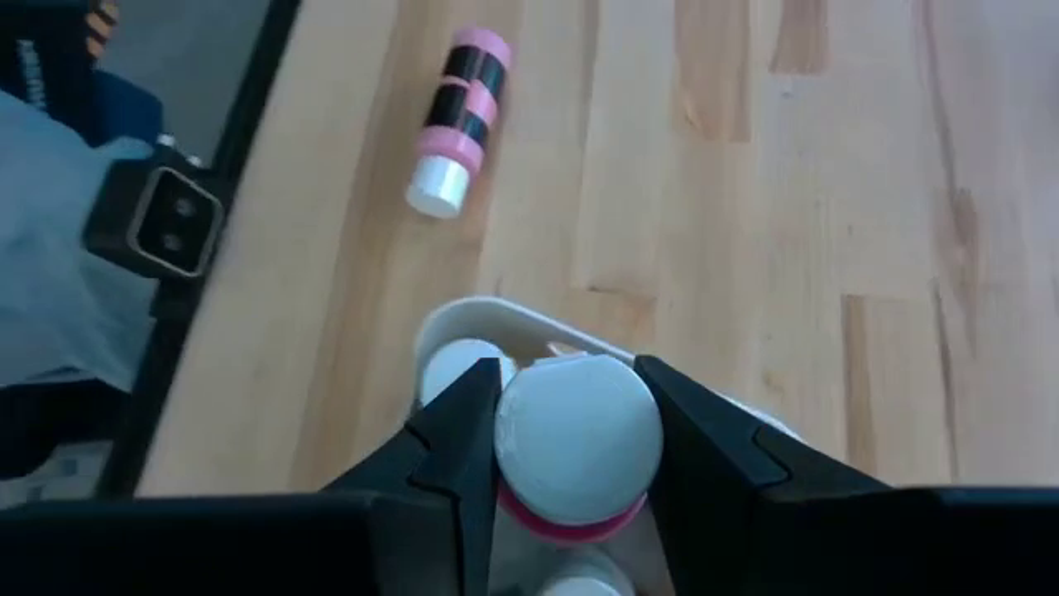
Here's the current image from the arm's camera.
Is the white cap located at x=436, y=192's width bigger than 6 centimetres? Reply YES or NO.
NO.
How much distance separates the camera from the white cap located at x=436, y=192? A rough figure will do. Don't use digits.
Twenty-six centimetres.
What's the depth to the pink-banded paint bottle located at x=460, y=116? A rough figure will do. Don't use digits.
Twenty-seven centimetres.
